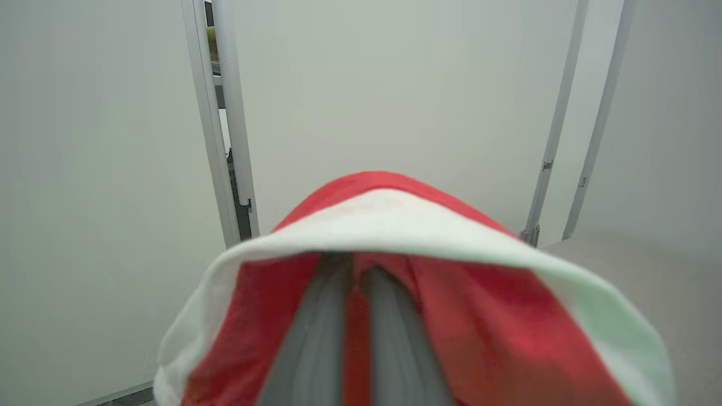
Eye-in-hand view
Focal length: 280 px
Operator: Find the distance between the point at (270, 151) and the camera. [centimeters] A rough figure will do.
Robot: 59 cm
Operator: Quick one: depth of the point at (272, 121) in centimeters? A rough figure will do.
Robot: 57 cm
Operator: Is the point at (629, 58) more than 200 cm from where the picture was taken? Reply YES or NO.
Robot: NO
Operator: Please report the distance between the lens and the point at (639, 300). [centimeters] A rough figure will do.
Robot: 51 cm
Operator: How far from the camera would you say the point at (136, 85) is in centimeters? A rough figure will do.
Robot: 45 cm
